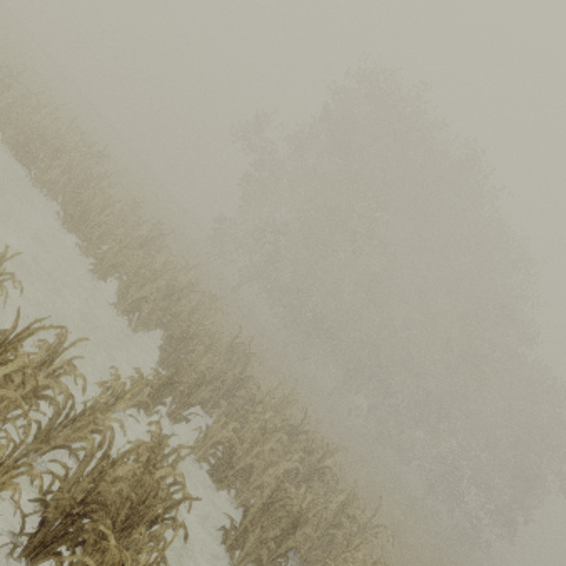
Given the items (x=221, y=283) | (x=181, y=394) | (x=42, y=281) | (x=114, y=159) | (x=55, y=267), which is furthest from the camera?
(x=114, y=159)

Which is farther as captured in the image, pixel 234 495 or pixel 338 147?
pixel 338 147

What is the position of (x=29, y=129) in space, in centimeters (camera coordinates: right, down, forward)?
(-814, -495, 1609)

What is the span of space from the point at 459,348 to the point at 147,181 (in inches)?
1015

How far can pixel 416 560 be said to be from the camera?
21.9 meters

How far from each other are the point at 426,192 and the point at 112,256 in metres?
21.4

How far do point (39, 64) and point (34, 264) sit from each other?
32836mm

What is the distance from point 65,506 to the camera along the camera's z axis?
5.85 m

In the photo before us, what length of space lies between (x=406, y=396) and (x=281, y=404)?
66.6 ft

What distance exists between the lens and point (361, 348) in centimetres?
3263

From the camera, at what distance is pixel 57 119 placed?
62.8ft

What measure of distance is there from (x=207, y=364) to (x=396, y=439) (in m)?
23.3

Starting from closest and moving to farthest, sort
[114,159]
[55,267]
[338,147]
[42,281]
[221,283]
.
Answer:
[42,281]
[55,267]
[338,147]
[221,283]
[114,159]

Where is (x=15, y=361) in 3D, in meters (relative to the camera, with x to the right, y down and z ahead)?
(-2.20, 0.61, 4.48)

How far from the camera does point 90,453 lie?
6751mm

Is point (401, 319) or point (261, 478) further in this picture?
point (401, 319)

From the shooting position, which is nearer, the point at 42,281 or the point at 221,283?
the point at 42,281

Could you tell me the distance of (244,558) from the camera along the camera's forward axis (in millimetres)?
9990

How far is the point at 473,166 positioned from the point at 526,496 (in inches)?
751
